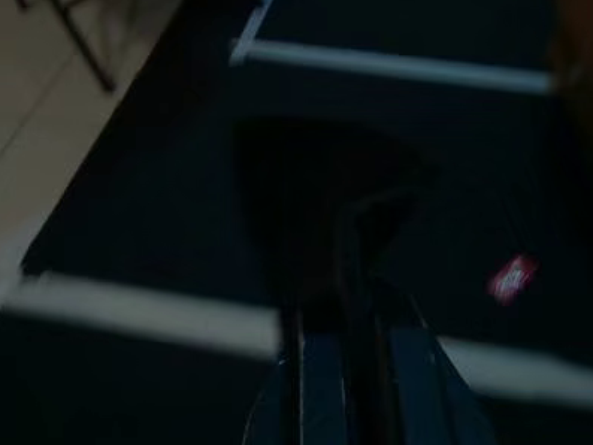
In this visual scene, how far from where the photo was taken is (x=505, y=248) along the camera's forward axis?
932mm

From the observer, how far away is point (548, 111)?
1100mm

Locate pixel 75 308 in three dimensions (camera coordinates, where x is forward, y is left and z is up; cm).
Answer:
(95.7, 34.3, -13.4)

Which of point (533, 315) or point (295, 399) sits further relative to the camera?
point (533, 315)

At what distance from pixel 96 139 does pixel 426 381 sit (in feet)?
3.937

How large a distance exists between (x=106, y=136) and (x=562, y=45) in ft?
2.813

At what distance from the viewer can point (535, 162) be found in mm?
1030

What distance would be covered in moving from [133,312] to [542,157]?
717 millimetres

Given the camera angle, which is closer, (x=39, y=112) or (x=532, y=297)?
(x=532, y=297)

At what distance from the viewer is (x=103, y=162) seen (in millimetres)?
1146

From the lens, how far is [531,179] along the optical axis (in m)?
1.008

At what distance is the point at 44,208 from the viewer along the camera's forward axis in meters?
1.101

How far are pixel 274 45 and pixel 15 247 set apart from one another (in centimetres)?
64.9

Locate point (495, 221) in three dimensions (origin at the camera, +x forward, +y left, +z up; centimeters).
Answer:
(96.5, -31.3, 0.0)

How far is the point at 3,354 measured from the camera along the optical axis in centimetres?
92.8

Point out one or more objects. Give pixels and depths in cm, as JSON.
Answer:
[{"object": "small red scrap", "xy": [511, 278], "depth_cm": 90.1}]

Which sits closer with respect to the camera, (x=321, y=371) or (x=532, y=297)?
(x=321, y=371)

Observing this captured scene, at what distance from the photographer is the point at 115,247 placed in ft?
3.350
